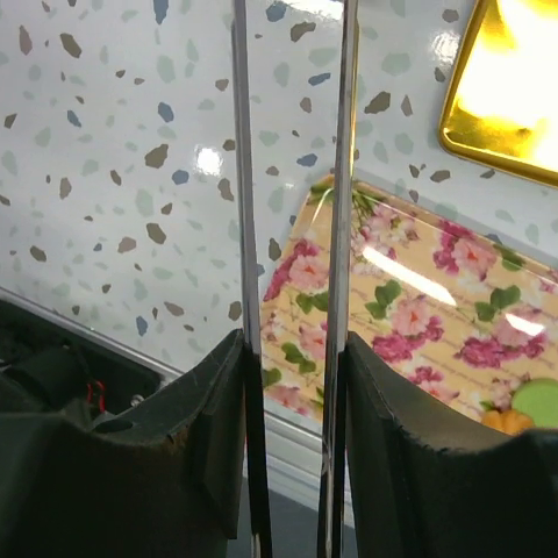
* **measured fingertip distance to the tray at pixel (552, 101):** 262 mm
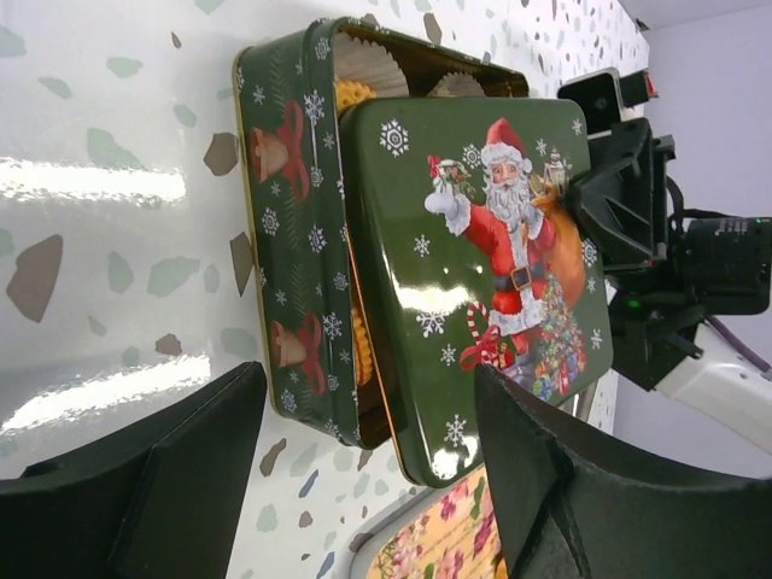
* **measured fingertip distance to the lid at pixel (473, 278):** 80 mm
